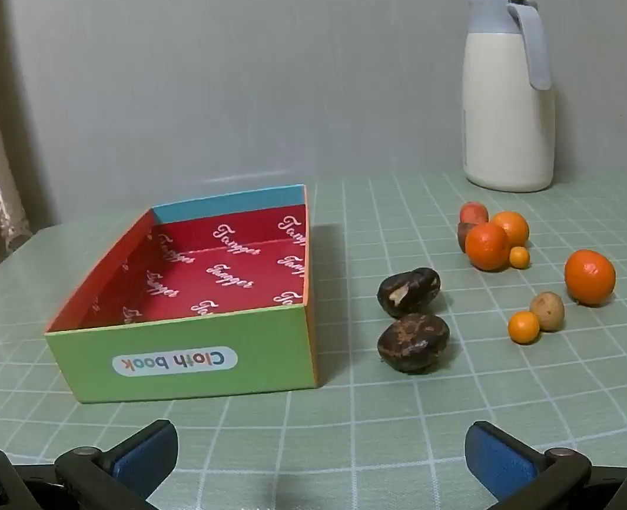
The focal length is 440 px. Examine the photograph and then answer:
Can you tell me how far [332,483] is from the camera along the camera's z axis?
182mm

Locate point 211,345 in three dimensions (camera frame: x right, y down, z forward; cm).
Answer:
(-5.6, 4.8, 23.2)

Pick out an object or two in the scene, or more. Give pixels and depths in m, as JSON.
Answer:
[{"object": "brown round fruit", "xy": [547, 311], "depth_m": 0.258}, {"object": "white jug", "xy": [506, 89], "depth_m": 0.476}, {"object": "large orange", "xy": [590, 277], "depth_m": 0.274}, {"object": "open box", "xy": [182, 360], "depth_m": 0.235}, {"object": "bench", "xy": [618, 360], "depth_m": 0.228}]

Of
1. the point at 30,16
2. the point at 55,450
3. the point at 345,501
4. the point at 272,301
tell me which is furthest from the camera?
the point at 30,16

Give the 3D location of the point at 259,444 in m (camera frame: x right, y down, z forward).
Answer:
(-0.028, 0.097, 0.211)

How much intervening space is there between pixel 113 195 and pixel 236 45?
33.0 cm

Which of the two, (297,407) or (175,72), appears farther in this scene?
(175,72)

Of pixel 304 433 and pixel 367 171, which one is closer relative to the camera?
pixel 304 433

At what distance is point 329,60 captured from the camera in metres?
0.607

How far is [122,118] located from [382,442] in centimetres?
66.3

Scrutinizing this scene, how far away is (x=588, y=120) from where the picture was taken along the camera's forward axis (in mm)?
593

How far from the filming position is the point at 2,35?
1.959 ft

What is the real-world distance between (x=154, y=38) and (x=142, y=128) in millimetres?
151

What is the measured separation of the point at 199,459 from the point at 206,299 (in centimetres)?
17.2

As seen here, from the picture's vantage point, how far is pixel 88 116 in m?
0.662

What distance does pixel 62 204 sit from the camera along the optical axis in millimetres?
729

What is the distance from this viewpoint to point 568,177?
0.581 m

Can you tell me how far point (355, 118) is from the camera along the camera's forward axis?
0.638 metres
